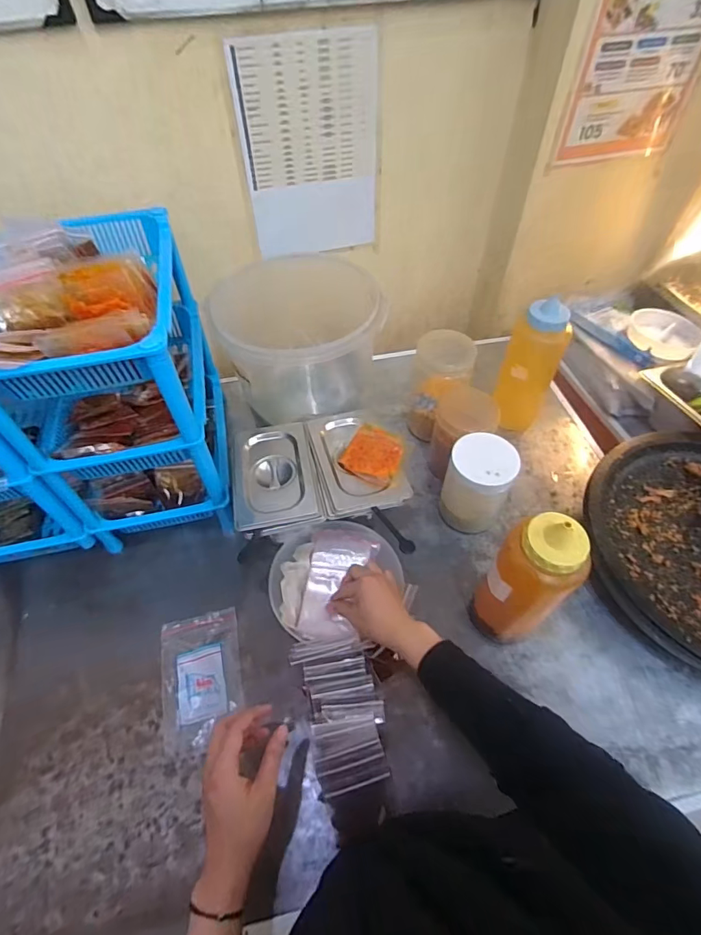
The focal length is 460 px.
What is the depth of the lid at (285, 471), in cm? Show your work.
Edge pixels: (281, 425), (280, 530)
Actual size ≈ 14.7 cm
Apparent size = √((281 − 280)² + (530 − 425)²) = 105 px
Distance = focal length × actual size / apparent size = 460 × 14.7 / 105 = 64.4 cm
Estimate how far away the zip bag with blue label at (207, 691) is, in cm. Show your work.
Edge pixels: (196, 617), (200, 756)
Actual size ≈ 17.2 cm
Apparent size = √((200 − 196)² + (756 − 617)²) = 139 px
Distance = focal length × actual size / apparent size = 460 × 17.2 / 139 = 56.9 cm
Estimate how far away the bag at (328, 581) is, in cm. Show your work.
Edge pixels: (349, 532), (321, 641)
Actual size ≈ 14.5 cm
Apparent size = √((349 − 321)² + (641 − 532)²) = 113 px
Distance = focal length × actual size / apparent size = 460 × 14.5 / 113 = 59.0 cm
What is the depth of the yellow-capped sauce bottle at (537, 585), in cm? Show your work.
Edge pixels: (579, 522), (476, 626)
Actual size ≈ 16.7 cm
Apparent size = √((579 − 476)² + (626 − 522)²) = 146 px
Distance = focal length × actual size / apparent size = 460 × 16.7 / 146 = 52.6 cm
